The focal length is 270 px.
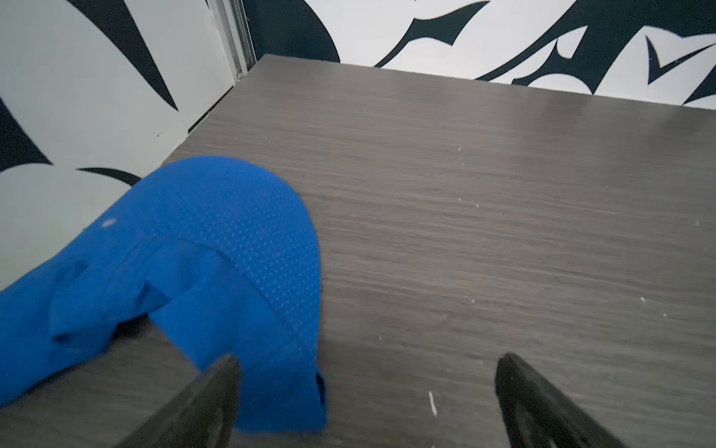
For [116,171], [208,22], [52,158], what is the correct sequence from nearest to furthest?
[52,158] → [116,171] → [208,22]

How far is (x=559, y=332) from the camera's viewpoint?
0.532 ft

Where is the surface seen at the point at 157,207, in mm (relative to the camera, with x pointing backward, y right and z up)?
(-163, -119, 9)

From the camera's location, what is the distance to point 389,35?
15.06 inches

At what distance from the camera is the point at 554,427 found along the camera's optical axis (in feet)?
0.22

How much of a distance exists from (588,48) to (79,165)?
601mm

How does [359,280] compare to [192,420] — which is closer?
[192,420]

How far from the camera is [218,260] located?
5.38 inches

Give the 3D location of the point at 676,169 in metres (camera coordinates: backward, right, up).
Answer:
(-0.260, 0.324, 0.052)

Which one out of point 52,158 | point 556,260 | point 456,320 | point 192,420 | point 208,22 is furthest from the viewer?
point 208,22

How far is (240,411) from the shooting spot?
0.12m

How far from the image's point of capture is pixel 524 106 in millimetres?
329

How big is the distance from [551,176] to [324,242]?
223 millimetres

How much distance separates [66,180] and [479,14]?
1.599ft

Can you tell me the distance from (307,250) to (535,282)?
0.518ft

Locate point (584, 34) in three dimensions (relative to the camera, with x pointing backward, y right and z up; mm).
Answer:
(-341, 302, 236)

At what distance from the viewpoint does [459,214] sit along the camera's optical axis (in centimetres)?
21.9

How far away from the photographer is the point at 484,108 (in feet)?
1.06

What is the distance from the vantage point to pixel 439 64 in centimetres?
39.6

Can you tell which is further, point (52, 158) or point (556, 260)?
point (52, 158)

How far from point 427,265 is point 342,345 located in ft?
0.25

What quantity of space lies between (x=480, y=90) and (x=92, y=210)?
18.01 inches

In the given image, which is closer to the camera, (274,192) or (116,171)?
(274,192)
